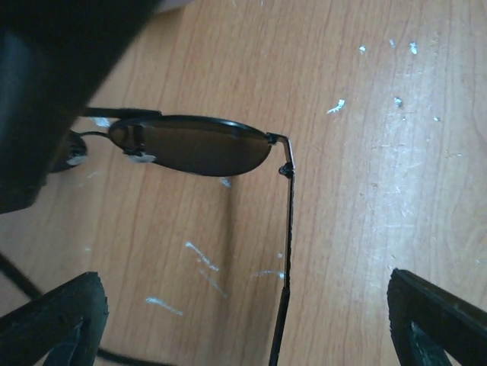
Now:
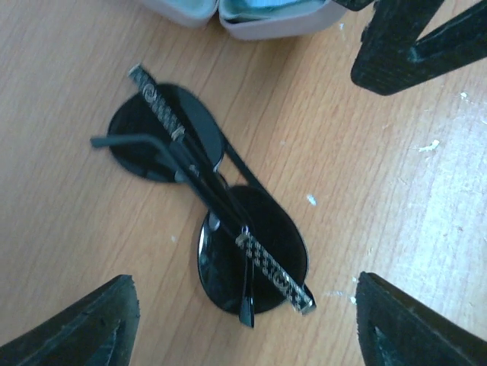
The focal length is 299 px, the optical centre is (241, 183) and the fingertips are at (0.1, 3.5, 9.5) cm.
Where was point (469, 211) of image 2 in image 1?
[381, 166]
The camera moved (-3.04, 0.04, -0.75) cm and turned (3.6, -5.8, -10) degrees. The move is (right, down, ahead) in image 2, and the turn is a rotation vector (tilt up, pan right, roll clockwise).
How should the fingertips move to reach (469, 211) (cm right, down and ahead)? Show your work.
In image 1: (381, 166)
Lens distortion: small
With the camera's turn undone = (381, 166) rotated by (-3.6, 5.8, 10) degrees = (419, 213)
Disparity in x = 419 - 469 = -50 px
Pixels from centre = 419 - 241 = 178 px
Depth = (focal length * move right - pixels from centre * move ahead) / disparity = (299 * (-3.04) - 178 * (-0.75)) / (-50) = (-908.96 - (-133.5)) / (-50) = -775.46 / (-50) = 15.5 cm
Right of the camera ~ 12.0 cm
Down from the camera ~ 1.5 cm
From the fingertips = (right, down, depth) - fingertips = (12.0, 1.5, 15.5) - (0.1, 3.5, 9.5) = (11.9, -2.0, 6.0) cm
Would the fingertips close on that exact spot? no
